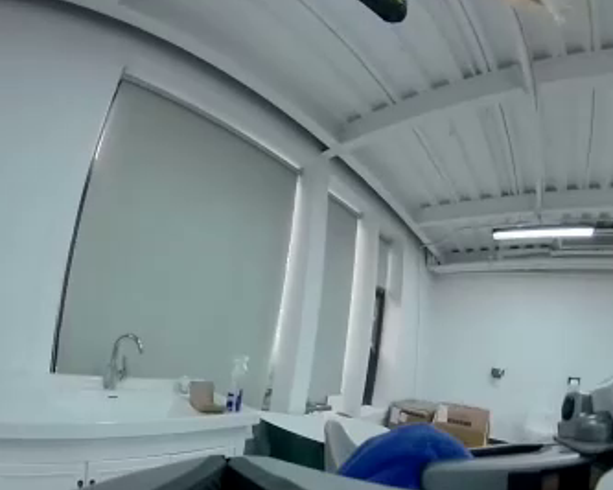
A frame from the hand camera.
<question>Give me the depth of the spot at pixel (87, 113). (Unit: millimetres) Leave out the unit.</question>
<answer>1109</answer>
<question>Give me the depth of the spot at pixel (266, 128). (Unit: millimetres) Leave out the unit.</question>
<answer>2112</answer>
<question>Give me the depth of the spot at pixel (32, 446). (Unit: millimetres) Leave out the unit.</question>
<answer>355</answer>
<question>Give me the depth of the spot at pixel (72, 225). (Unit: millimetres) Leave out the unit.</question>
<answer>984</answer>
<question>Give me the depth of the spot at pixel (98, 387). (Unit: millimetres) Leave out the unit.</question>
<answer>842</answer>
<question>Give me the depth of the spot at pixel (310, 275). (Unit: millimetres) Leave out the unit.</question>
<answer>2205</answer>
